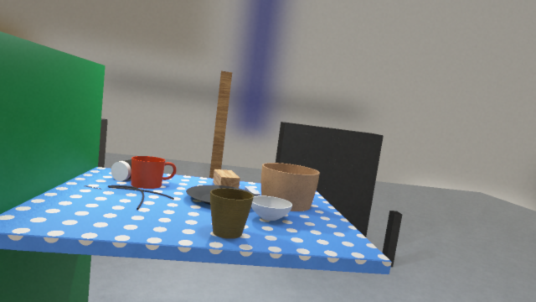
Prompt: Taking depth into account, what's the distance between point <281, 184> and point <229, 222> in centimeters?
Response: roughly 28.2 centimeters

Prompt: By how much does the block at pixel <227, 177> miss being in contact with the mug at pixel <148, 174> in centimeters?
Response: roughly 13.2 centimeters

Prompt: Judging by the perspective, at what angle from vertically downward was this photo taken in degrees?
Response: roughly 83°

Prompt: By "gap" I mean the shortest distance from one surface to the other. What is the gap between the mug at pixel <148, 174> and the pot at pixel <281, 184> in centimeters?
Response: roughly 27.3 centimeters

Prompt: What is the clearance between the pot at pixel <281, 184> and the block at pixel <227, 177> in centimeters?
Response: roughly 8.2 centimeters

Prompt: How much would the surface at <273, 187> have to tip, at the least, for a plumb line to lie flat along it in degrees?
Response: roughly 6°

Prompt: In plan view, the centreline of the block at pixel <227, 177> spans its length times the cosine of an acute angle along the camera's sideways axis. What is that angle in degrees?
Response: roughly 70°

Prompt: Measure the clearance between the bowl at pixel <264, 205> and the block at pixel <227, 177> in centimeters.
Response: roughly 19.5 centimeters

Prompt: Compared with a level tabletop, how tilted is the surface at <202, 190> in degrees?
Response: roughly 19°

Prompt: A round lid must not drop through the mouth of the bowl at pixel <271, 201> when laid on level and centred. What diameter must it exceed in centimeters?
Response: roughly 10.1 centimeters

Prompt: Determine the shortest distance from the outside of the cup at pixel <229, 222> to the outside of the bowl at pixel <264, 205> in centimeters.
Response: roughly 7.0 centimeters

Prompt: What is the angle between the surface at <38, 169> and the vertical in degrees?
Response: roughly 0°

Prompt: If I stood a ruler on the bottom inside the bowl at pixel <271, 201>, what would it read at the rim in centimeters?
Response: roughly 4.0 centimeters

